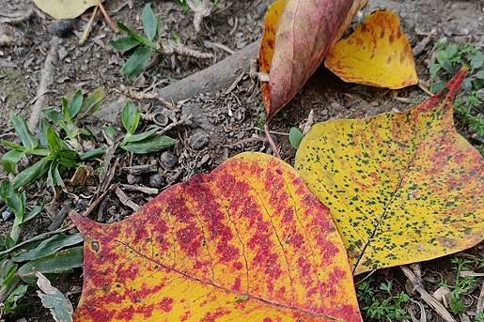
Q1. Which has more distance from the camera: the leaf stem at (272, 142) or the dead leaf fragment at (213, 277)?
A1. The leaf stem

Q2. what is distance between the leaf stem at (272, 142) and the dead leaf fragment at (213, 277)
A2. Roughly 52 mm

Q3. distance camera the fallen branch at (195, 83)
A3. Roughly 291 mm

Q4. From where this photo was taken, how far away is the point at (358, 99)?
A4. Roughly 286 mm

